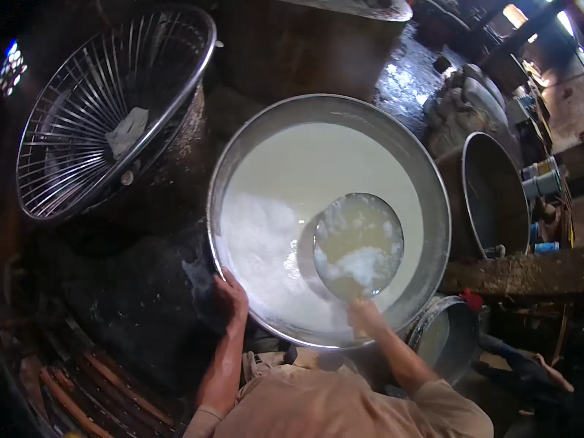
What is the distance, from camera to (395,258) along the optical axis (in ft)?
1.963

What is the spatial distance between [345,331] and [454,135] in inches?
65.70

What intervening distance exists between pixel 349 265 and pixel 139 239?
1.204m

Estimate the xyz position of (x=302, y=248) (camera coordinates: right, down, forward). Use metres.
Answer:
(0.034, 0.093, 0.710)

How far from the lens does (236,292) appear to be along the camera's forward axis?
47.8cm

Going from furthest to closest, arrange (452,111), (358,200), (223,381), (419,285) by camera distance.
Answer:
1. (452,111)
2. (419,285)
3. (358,200)
4. (223,381)

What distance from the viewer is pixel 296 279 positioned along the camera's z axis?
68.2 centimetres

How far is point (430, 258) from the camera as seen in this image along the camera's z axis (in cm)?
69.3

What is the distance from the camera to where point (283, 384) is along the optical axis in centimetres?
31.4

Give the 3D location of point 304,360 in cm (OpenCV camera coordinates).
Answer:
(2.2, 32.5, 44.4)

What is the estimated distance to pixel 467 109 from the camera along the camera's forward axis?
1.236m

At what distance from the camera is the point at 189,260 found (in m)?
1.209

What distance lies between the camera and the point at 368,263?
0.576 m

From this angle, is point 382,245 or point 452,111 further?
point 452,111

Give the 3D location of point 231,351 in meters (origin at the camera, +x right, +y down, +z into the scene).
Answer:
(-0.128, 0.267, 0.389)

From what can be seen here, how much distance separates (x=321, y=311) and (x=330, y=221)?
31.4 cm

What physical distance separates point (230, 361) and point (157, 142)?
1.876ft

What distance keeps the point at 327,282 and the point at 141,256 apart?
1.163 m

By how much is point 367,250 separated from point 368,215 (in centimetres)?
9.6

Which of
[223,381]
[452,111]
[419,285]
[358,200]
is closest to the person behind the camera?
[223,381]

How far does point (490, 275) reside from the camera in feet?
1.873

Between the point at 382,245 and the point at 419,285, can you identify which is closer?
the point at 382,245
